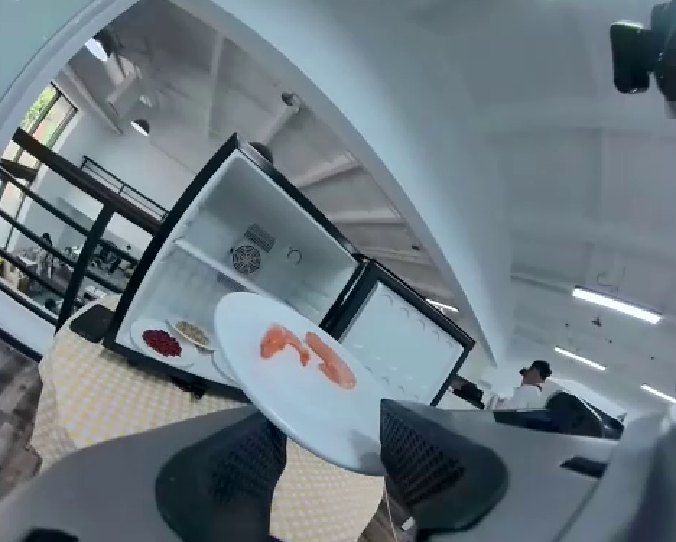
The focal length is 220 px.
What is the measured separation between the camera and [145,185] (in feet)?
13.519

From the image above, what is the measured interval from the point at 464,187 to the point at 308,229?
7.798 feet

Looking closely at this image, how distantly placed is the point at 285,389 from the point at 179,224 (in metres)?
0.370

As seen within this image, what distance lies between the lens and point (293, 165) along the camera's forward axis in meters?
4.424

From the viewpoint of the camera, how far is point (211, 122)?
3.874 metres

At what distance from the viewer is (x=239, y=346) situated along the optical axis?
8.1 cm

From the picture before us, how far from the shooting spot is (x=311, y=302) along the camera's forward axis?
22.85 inches

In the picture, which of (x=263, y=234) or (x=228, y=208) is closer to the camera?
(x=228, y=208)

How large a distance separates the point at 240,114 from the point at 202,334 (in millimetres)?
4602

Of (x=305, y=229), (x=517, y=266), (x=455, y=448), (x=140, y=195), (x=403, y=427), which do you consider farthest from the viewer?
(x=140, y=195)

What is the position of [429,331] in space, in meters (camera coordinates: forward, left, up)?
(0.556, -0.251, -0.162)

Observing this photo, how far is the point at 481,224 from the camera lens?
2.529 meters

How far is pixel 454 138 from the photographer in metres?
1.965

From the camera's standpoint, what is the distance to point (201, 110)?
347.7 cm

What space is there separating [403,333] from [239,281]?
420 mm

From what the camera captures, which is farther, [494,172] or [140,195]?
[140,195]

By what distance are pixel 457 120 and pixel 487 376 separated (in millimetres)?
5114

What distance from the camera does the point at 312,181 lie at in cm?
435.7

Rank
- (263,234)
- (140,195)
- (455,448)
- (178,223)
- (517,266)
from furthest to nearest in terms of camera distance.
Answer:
(140,195) > (517,266) > (263,234) > (178,223) > (455,448)

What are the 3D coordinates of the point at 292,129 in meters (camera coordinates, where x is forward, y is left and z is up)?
(3.479, 0.773, 2.502)

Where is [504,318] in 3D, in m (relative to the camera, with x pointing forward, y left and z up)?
(3.830, -3.451, -0.915)

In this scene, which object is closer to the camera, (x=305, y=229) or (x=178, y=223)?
(x=178, y=223)

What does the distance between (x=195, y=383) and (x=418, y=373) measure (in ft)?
1.818
